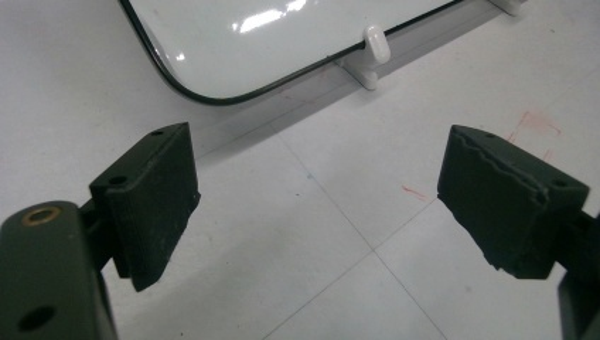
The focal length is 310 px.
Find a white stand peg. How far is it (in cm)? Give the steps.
Pixel: (361, 63)
Edge pixels: (355, 77), (385, 40)
Apparent size = sqrt((385 - 355)^2 + (77 - 40)^2) = 48 px
Physical size ≈ 3.1 cm
Depth = focal length * physical size / apparent size = 310 * 3.1 / 48 = 20.0 cm
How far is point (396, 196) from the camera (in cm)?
16.3
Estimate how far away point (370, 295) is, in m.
0.137
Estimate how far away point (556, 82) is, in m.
0.222
